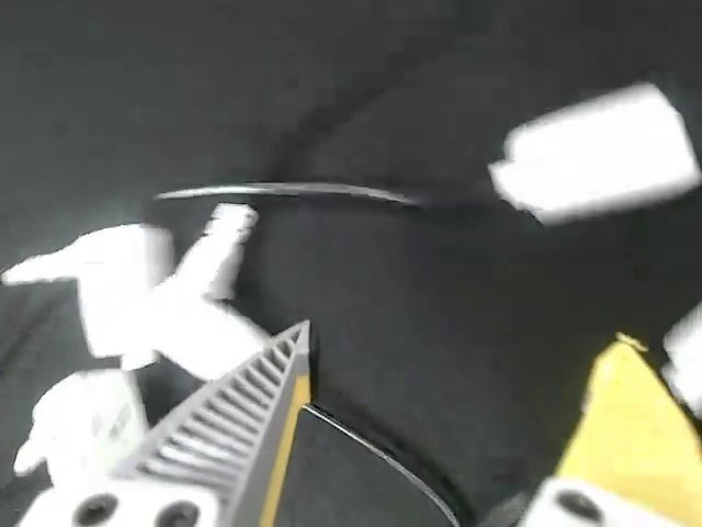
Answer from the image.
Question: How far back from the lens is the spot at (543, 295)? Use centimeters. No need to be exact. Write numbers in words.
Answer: eighteen centimetres

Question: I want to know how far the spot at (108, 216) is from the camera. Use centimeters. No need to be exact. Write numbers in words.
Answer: twenty-two centimetres

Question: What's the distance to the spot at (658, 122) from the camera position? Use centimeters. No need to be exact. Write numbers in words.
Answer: sixteen centimetres

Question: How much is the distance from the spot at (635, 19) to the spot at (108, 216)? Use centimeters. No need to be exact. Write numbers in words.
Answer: twenty-two centimetres

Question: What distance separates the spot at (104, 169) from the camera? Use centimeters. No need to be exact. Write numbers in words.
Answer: twenty-two centimetres

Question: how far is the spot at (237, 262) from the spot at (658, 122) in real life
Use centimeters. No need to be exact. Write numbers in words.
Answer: sixteen centimetres

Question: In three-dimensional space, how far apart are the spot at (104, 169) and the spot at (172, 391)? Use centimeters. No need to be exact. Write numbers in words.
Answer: ten centimetres

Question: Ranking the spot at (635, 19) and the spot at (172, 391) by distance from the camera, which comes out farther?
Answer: the spot at (172, 391)

